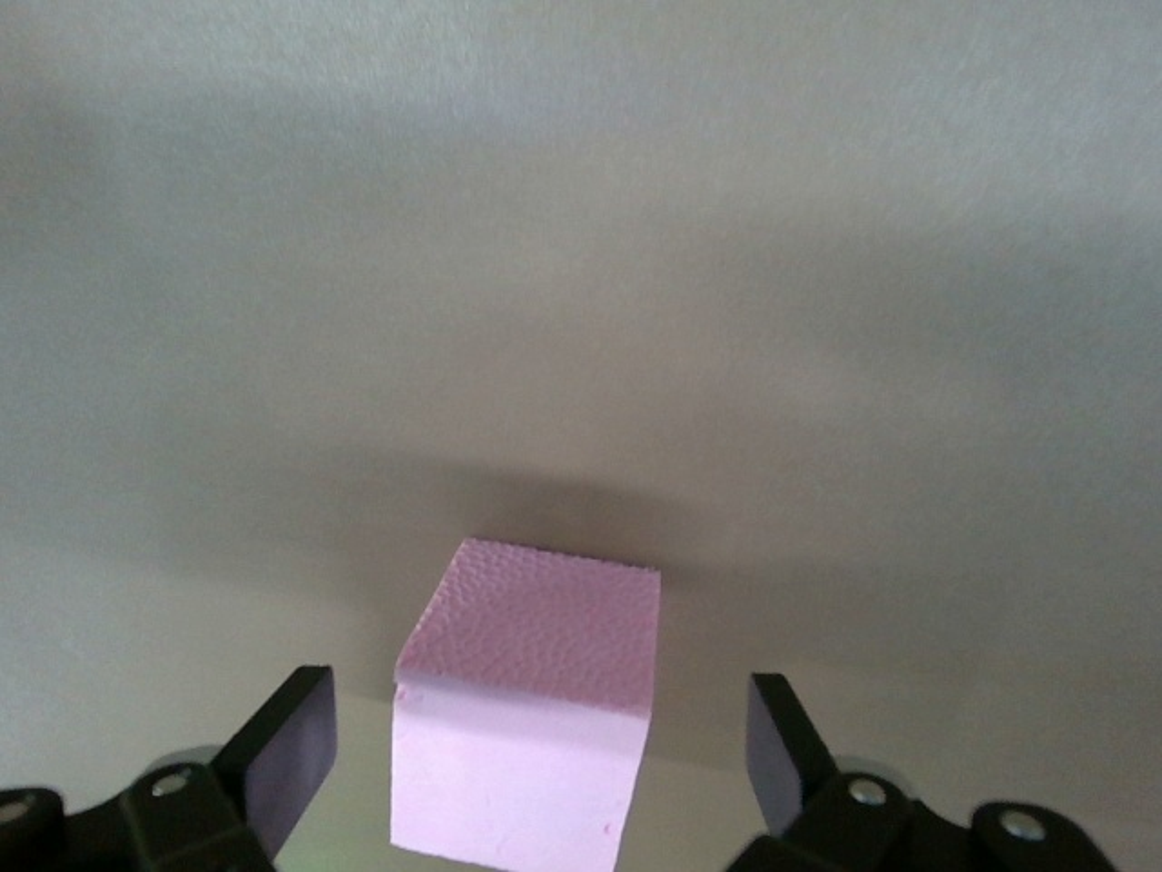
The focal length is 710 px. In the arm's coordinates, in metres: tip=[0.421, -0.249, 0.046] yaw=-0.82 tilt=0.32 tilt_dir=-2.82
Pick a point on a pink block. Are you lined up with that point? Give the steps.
Pink block: pixel (527, 662)
Where the gripper would land: (542, 710)
Offset right in the image ≈ -0.004 m
Offset up in the image ≈ 0.009 m
Image right, in the arm's axes = (cos(yaw), sin(yaw)) = (cos(-0.82), sin(-0.82)) = (0.682, -0.731)
Image up, in the arm's axes = (-sin(yaw), cos(yaw)) = (0.731, 0.682)
Move = offset right × image right + offset up × image up = -0.004 × (0.682, -0.731) + 0.009 × (0.731, 0.682) = (0.004, 0.009) m
Target = tip + move = (0.421, -0.249) + (0.004, 0.009) = (0.425, -0.240) m
Length of the move = √(0.004² + 0.009²) = 0.010 m
Lined up (within 0.02 m)? 0.010 < 0.02, so yes
